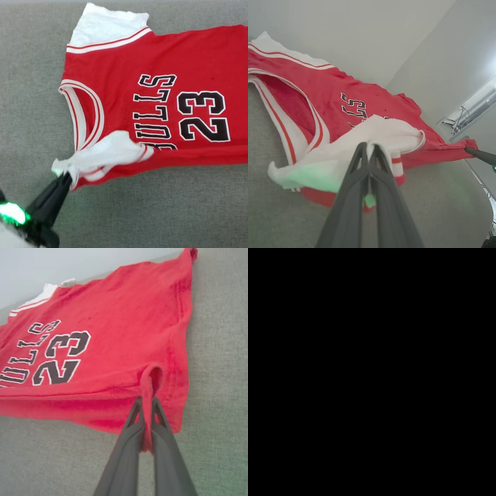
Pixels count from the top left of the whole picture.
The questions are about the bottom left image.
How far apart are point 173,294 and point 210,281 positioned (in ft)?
0.177

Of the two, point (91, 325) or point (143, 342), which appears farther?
point (91, 325)

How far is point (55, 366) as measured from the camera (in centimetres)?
24.0

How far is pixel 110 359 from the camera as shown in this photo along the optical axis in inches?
7.97

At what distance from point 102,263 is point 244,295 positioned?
1.440ft

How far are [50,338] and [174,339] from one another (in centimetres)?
20.3

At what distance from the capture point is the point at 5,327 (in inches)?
15.09

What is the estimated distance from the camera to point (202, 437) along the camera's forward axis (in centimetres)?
13.8

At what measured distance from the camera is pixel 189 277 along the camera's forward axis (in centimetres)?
20.6

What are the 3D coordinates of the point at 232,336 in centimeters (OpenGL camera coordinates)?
(10.8, 3.6, -15.8)

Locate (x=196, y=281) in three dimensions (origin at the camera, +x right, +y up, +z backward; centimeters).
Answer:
(9.6, 12.2, -21.6)

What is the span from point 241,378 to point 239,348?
3.1cm

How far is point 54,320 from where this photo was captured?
1.023 feet

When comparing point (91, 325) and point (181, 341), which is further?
point (91, 325)

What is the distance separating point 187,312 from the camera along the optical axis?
7.25 inches

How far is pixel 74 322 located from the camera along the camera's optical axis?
0.277m

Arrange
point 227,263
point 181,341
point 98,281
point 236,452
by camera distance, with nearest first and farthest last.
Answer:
point 236,452, point 181,341, point 227,263, point 98,281
